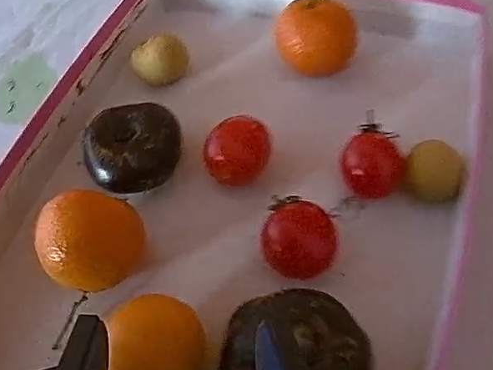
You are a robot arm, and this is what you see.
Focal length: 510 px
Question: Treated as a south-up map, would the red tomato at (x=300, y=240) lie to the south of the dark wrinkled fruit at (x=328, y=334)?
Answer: yes

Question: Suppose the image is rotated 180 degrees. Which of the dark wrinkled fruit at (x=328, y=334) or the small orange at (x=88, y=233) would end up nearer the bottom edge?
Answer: the small orange

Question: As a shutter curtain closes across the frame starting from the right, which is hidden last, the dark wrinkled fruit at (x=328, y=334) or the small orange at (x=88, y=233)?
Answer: the small orange

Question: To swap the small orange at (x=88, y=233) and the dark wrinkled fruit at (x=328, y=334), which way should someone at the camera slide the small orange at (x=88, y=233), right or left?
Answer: right

